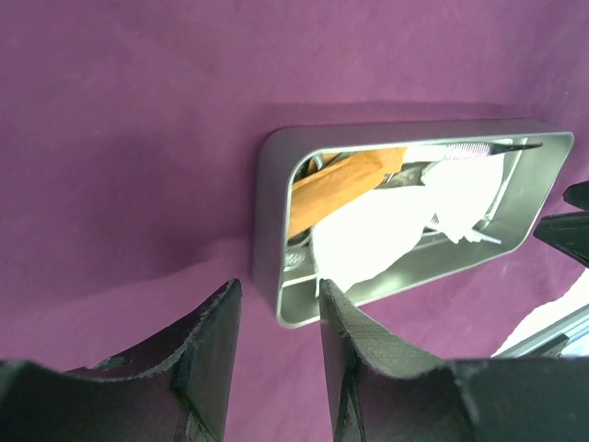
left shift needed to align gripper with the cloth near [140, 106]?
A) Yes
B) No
A
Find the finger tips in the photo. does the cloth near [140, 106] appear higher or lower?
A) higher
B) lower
A
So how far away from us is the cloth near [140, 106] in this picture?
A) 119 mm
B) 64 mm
A
